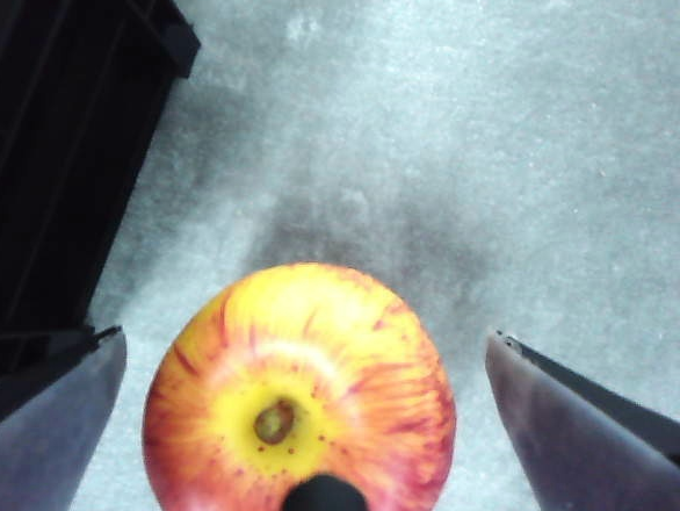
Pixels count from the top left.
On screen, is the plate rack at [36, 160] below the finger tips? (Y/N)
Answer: N.
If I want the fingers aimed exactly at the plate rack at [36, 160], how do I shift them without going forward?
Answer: 7.0 cm to the left, 4.3 cm up.
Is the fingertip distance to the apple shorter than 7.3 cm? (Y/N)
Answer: Y.
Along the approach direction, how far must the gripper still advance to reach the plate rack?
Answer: 1.5 cm.
